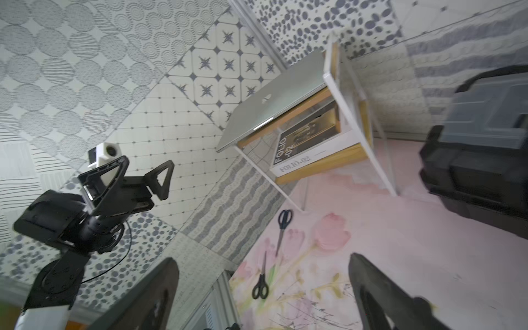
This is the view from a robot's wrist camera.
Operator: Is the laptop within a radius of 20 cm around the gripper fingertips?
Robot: no
